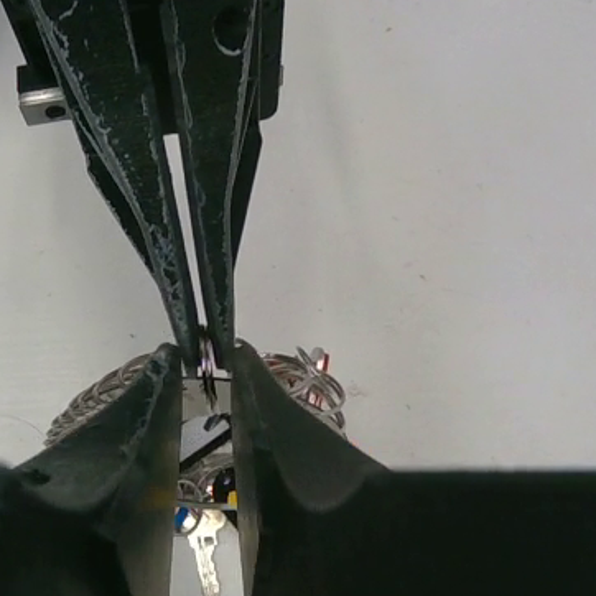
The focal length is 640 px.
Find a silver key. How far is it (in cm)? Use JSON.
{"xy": [213, 521], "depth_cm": 28.8}
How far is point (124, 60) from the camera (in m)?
0.134
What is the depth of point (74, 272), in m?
0.334
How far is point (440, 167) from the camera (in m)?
0.399
